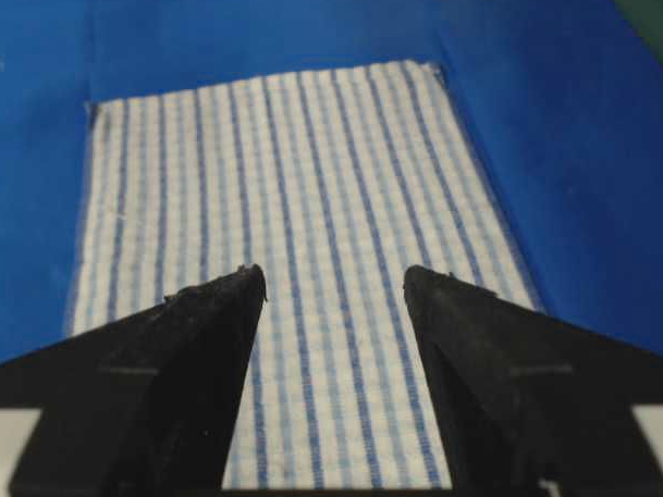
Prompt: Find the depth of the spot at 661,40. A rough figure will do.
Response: 54 cm

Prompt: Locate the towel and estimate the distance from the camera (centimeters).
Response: 294,202, 45 cm

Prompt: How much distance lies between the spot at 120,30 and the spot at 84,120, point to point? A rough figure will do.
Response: 11 cm

